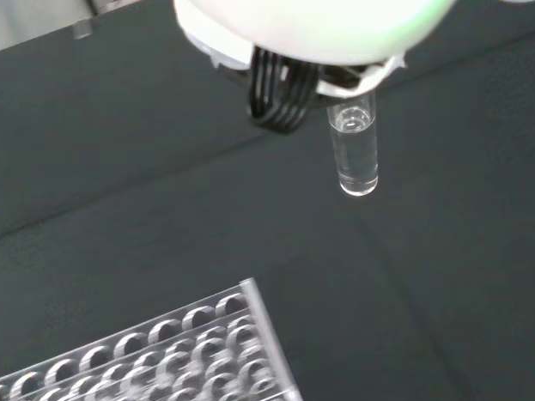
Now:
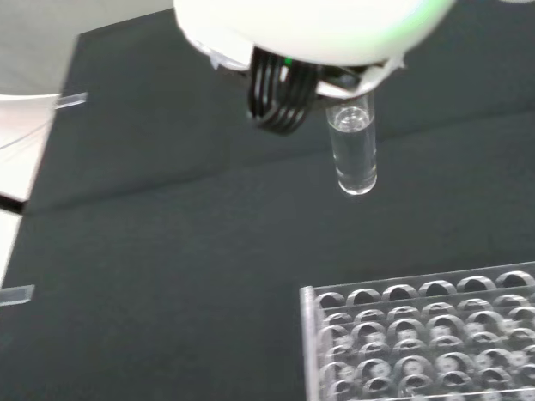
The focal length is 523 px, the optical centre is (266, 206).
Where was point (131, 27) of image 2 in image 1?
out of view
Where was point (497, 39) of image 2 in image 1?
[146, 107]
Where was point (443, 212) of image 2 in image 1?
[87, 286]
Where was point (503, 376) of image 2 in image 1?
out of view
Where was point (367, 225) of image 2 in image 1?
[15, 315]
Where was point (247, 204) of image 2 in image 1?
out of view
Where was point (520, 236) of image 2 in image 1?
[153, 295]
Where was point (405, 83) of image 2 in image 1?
[63, 159]
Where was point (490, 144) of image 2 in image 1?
[134, 209]
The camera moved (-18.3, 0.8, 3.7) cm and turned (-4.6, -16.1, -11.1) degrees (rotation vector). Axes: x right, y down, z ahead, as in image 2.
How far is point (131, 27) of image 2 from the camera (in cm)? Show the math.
In image 1: out of view, so can't triangulate
Estimated depth ≈ 76.8 cm
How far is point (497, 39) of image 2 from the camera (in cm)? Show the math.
In image 1: (146, 107)
Lens distortion: small
Corrected for the turn = (146, 107) rotated by (4.6, 16.1, 11.1) degrees = (319, 58)
Shift in x = 319 - 497 = -178 px
Pixels from centre = 319 - 266 = 53 px
Depth = (focal length · move right - pixels from centre · move ahead) / shift = (523 · (-18.3) - 53 · 3.7) / (-178) = (-9570.9 - 196.1) / (-178) = -9767 / (-178) = 54.9 cm
